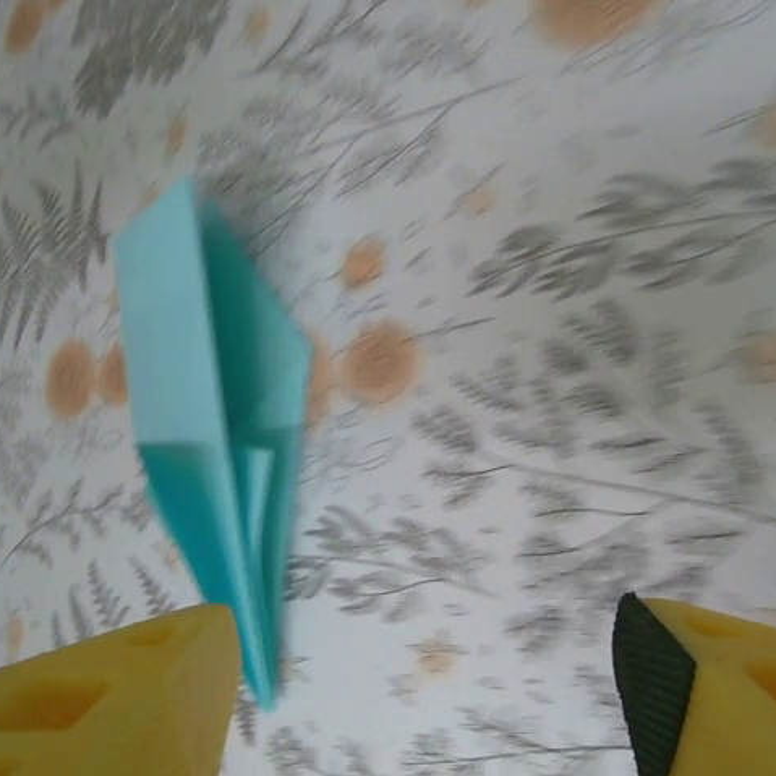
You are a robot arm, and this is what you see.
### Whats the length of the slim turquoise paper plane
0.207 m

